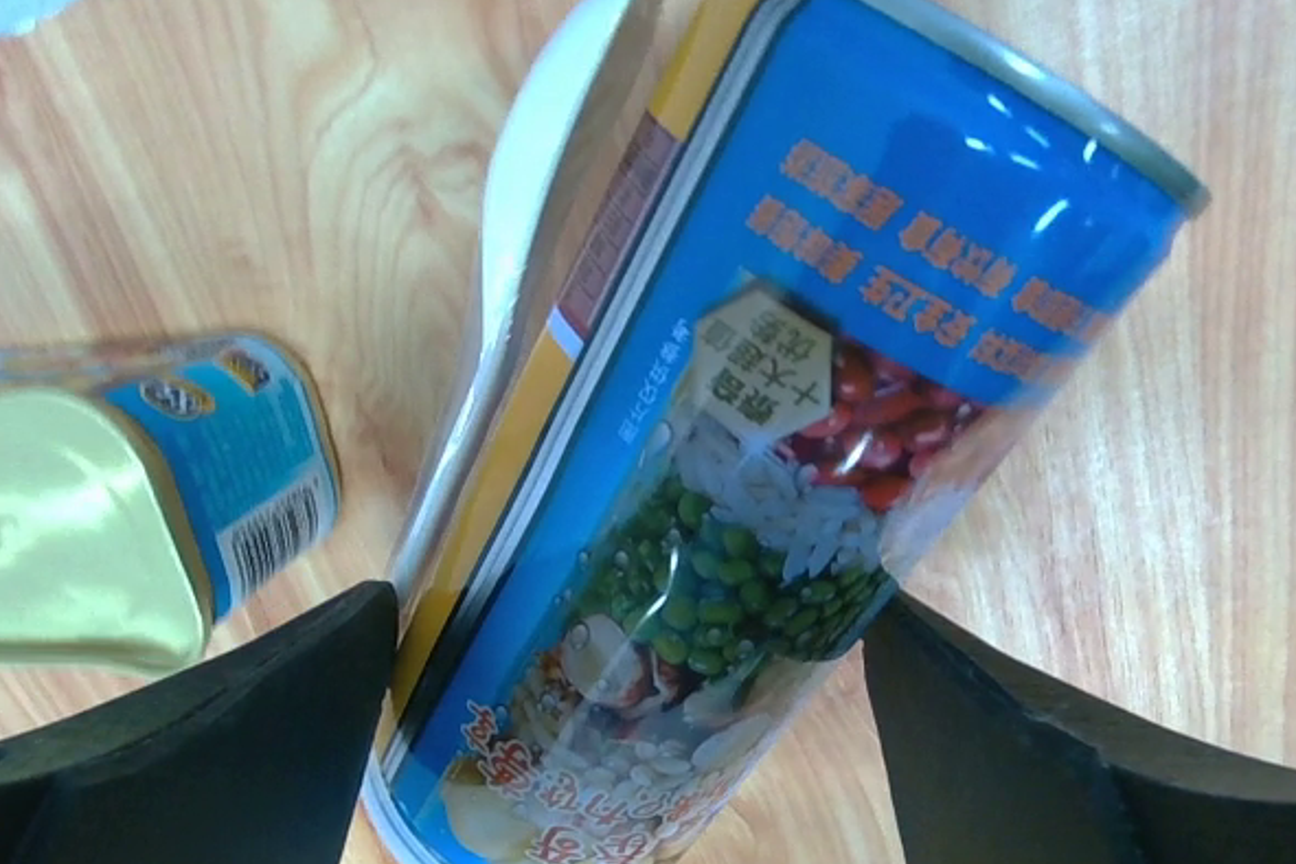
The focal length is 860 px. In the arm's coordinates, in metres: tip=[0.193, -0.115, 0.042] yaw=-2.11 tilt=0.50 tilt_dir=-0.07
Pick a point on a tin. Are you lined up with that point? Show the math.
Tin: at (873, 229)
Going straight down, the gripper lands at: (627, 608)
Gap right in the picture ~ 0.035 m
Gap up in the picture ~ 0.070 m
Picture right, in the arm's axes = (cos(yaw), sin(yaw)) = (cos(-2.11), sin(-2.11)) = (-0.513, -0.858)
Picture up, in the arm's axes = (-sin(yaw), cos(yaw)) = (0.858, -0.513)
Move = gap right * picture right + gap up * picture up = 0.035 * (-0.513, -0.858) + 0.070 * (0.858, -0.513) = (0.042, -0.066) m
New position = tip + move = (0.193, -0.115) + (0.042, -0.066) = (0.235, -0.181) m
Distance to move = sqrt(0.042**2 + (-0.066)**2) = 0.078 m
Lined up (within 0.02 m)? 0.078 >= 0.02, so no
